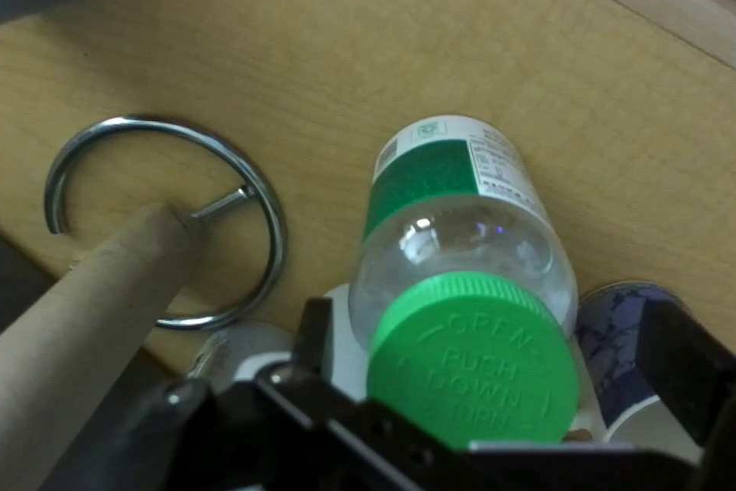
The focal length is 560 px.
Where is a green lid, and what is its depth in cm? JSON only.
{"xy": [471, 370], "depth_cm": 15.0}
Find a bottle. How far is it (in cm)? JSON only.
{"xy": [464, 295], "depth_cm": 14.7}
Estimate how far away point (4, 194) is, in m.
0.312
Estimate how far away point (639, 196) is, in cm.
30.1
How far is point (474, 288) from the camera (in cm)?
15.0
